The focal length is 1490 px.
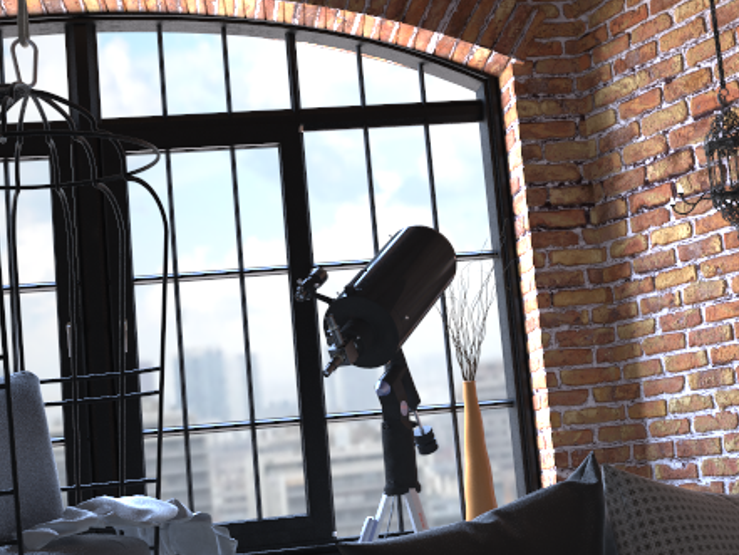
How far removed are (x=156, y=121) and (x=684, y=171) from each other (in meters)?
1.81

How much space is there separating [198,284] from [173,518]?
39.6 meters

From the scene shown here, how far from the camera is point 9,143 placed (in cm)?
505

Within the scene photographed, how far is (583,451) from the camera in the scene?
489 centimetres

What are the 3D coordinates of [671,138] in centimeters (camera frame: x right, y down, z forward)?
(95, -44, 462)

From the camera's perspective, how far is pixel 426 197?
43.2 metres

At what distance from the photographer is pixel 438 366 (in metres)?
42.6

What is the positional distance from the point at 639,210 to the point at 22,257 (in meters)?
38.9

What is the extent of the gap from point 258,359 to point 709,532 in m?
40.7

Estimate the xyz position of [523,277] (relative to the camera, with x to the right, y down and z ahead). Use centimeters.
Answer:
(53, 0, 512)

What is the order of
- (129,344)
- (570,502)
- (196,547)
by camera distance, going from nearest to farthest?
(570,502)
(196,547)
(129,344)

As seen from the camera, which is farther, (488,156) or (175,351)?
(175,351)

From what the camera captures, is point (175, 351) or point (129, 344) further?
point (175, 351)

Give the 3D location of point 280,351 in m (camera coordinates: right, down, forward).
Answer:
(-2.52, 2.09, 42.72)

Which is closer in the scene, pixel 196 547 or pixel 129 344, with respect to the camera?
pixel 196 547

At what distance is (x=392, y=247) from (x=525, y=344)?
1133mm

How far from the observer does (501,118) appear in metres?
5.23

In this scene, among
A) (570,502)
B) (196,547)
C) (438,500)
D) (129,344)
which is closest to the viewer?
(570,502)

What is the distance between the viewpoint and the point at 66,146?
200 inches

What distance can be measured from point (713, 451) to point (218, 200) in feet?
128

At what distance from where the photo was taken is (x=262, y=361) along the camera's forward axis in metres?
42.6

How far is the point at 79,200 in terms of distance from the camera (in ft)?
16.6

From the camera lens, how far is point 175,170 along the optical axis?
142 ft
